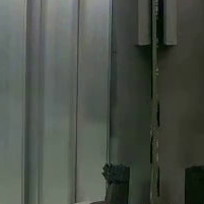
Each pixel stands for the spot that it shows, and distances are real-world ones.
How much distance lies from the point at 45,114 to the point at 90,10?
0.05 metres

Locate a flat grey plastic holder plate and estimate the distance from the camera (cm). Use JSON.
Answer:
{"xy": [193, 108], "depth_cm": 18.1}

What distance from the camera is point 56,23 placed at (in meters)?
0.19

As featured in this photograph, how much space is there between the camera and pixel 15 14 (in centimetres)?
18.8

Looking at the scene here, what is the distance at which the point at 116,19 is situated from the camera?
0.18m

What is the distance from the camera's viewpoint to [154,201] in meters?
0.18

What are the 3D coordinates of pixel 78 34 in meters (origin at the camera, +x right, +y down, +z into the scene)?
(-0.011, -0.032, 0.188)

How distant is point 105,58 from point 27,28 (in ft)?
0.13

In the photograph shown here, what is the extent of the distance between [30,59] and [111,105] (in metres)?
0.04

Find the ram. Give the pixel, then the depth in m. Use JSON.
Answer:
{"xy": [155, 69], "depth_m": 0.155}

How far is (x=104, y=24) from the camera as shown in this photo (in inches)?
7.30

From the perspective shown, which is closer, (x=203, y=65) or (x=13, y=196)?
(x=203, y=65)

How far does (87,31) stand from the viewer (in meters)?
0.19

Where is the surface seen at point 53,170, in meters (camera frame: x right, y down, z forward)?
(-0.022, 0.031, 0.197)

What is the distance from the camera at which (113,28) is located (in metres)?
0.19

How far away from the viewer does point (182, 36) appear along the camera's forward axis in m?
0.18
